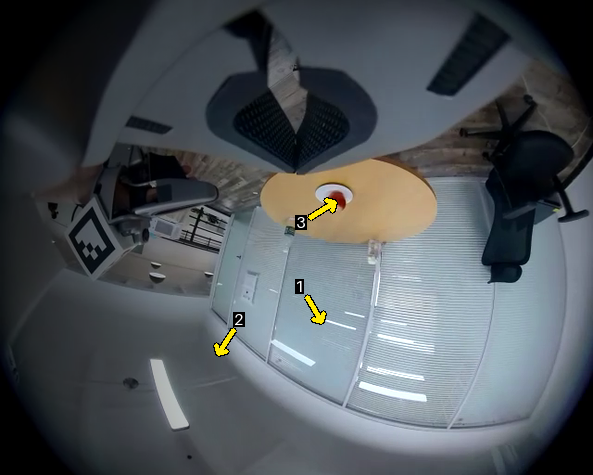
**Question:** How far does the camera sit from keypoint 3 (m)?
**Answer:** about 0.51 m

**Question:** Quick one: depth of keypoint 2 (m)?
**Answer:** about 2.30 m

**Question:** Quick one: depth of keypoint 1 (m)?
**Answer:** about 1.29 m

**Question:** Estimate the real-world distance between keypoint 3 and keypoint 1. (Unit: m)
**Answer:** about 1.26 m

